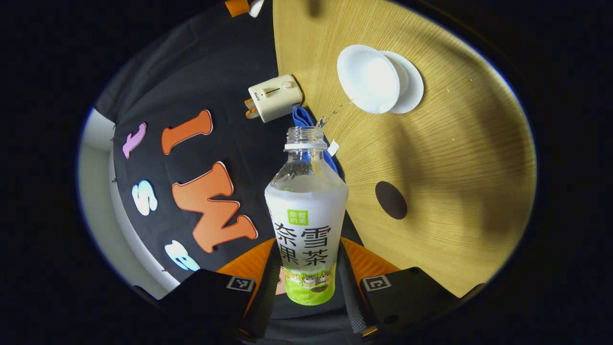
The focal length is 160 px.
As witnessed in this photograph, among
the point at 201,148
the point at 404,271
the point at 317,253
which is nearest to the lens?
the point at 404,271

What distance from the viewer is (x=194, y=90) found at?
42.5cm

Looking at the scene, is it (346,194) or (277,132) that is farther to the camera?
(277,132)

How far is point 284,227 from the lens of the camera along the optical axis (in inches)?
3.68

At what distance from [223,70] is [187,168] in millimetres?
507

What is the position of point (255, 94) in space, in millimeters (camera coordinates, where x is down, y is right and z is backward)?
(-272, -146, -372)

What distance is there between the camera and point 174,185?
1.590ft

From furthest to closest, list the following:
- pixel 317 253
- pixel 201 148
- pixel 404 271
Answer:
pixel 201 148
pixel 317 253
pixel 404 271

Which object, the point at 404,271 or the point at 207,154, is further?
the point at 207,154

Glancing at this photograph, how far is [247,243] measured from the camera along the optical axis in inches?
20.52

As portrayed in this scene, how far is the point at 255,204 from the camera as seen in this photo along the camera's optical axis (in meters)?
0.548

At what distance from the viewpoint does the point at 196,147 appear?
0.527 metres

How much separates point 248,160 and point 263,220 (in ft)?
0.895

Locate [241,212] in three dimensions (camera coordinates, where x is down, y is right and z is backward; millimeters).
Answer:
(157, -245, -533)

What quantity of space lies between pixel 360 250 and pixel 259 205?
1.635 ft

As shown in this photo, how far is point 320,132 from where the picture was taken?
100mm

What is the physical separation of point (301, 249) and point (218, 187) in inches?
21.59

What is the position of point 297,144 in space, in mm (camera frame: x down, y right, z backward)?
(-23, -6, -96)

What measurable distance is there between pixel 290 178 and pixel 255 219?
517mm

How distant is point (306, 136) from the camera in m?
0.096

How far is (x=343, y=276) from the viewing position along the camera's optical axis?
0.084 m

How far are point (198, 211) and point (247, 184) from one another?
0.258 metres

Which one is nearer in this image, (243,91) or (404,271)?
(404,271)
